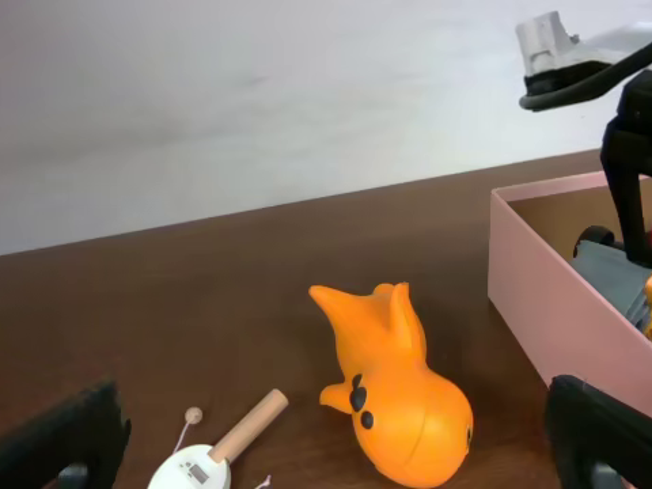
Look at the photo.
Prompt: Is pixel 106,357 nearer the camera than the orange toy at 389,387, or is it the reverse?
Response: the orange toy at 389,387

Prompt: Find the real distance, not the image one, between the orange toy at 389,387 and pixel 491,102.
Response: approximately 48.6 cm

Prompt: So how far away from us is pixel 491,102 in this picture?
Response: approximately 59.0 cm

Prompt: How far from the camera would you say pixel 154,325 is?
Response: approximately 42.7 cm

Prompt: Work out how far pixel 169,366 is from the camera's viewpoint.
Response: approximately 37.3 cm

